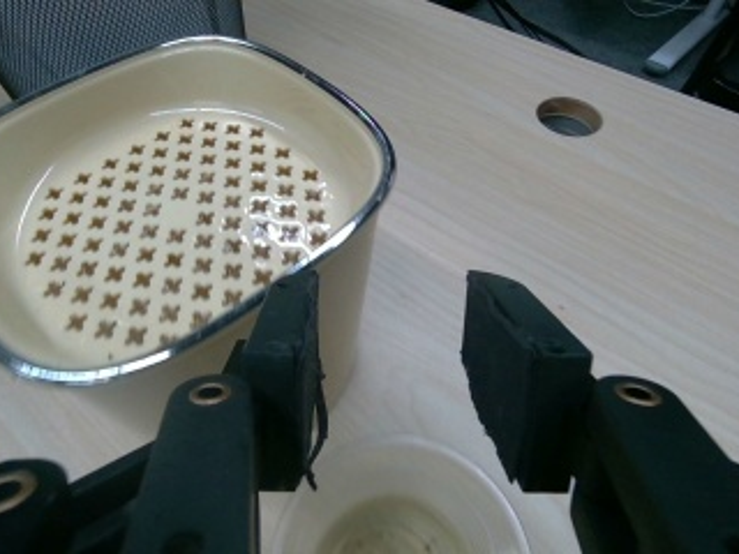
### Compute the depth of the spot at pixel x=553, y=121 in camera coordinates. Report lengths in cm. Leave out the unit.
39.7

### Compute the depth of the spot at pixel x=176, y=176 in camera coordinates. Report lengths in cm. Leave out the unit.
20.9

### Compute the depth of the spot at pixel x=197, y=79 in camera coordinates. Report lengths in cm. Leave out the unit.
22.0

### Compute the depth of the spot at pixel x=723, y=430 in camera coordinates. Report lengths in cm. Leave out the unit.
25.2

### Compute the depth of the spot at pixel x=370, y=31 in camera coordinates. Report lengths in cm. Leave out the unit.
46.8

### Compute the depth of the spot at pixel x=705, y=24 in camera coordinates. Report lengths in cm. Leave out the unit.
159.2

